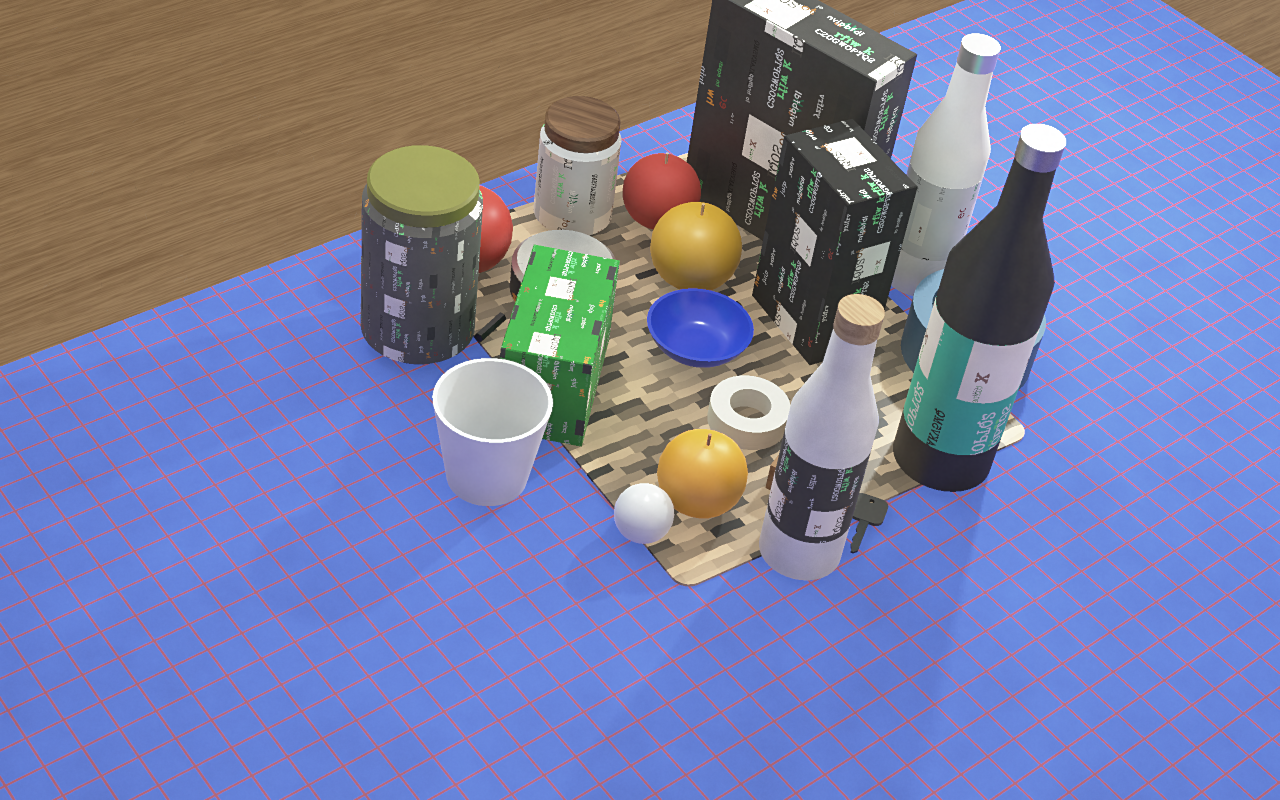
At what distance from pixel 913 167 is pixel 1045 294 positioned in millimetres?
250

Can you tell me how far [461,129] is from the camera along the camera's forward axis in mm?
3125

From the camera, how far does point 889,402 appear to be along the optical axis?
148.6 cm

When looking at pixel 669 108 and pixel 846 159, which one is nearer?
pixel 846 159

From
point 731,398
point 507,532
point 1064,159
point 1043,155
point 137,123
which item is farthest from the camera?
point 137,123

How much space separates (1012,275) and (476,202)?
1.276ft

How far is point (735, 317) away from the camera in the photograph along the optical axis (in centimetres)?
151.1

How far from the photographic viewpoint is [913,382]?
54.95 inches

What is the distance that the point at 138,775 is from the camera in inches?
46.22

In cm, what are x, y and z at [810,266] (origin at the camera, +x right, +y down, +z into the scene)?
(13.1, -10.3, 146.3)

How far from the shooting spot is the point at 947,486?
141.9 cm

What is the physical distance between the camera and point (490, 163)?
3069mm

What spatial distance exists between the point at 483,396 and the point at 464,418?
0.071 feet

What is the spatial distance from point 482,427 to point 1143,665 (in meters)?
0.500

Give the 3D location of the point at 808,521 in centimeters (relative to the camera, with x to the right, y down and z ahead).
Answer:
(11.6, 8.3, 130.2)

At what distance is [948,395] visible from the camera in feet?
4.464

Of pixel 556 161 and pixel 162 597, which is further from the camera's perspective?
pixel 556 161
